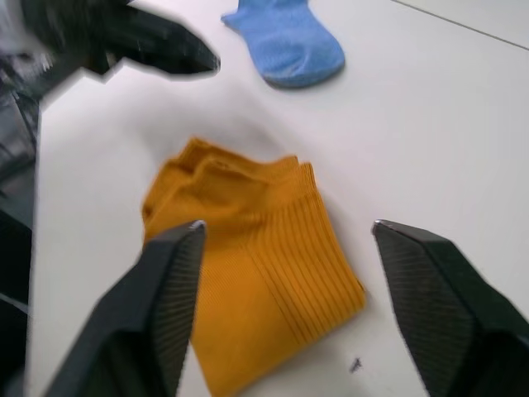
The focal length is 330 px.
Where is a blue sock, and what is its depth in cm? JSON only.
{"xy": [294, 53], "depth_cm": 29.2}
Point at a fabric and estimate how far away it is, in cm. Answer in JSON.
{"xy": [279, 285], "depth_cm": 15.5}
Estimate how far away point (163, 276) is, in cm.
6.6
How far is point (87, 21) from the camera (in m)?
0.18
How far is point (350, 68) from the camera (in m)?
0.27
